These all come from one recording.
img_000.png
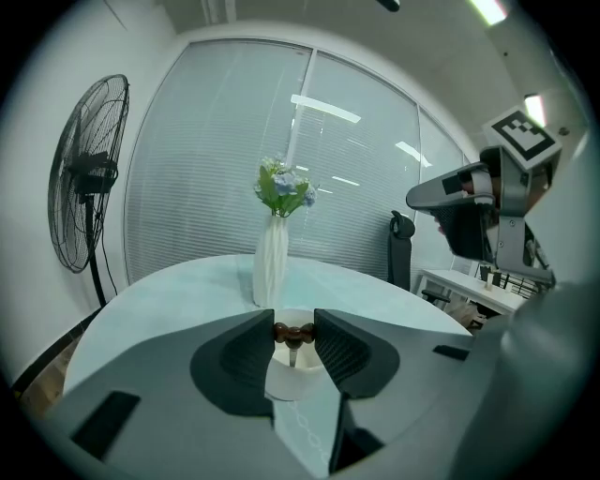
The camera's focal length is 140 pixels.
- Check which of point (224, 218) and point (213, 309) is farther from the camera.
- The farther one is point (224, 218).
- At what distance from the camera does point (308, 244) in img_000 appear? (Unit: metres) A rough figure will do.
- 0.86 m from the camera.
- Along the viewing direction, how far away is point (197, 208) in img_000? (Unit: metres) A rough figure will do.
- Somewhere near 0.69 m.
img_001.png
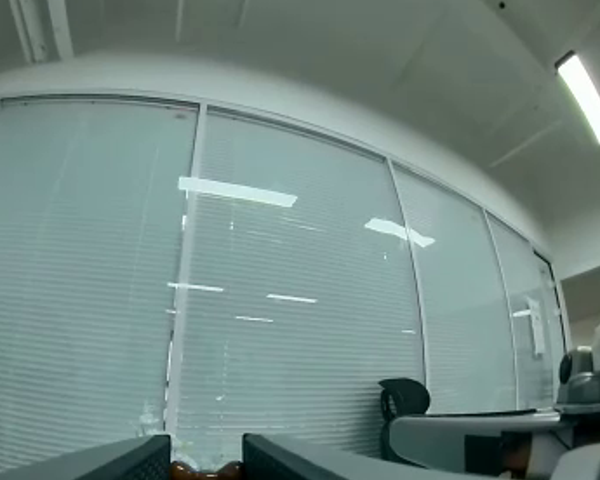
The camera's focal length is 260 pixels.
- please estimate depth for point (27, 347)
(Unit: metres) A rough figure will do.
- Roughly 0.46 m from the viewpoint.
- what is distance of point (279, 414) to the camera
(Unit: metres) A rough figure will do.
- Its depth is about 0.75 m.
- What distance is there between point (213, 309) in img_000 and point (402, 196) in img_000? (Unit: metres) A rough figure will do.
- About 1.30 m, straight-line.
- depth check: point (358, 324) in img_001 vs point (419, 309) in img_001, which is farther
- Point (419, 309) in img_001.
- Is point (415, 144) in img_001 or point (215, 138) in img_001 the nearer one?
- It looks like point (215, 138) in img_001 is nearer.
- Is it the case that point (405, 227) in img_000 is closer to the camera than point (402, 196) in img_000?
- Yes
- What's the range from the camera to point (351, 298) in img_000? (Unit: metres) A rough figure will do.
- Around 0.43 m.
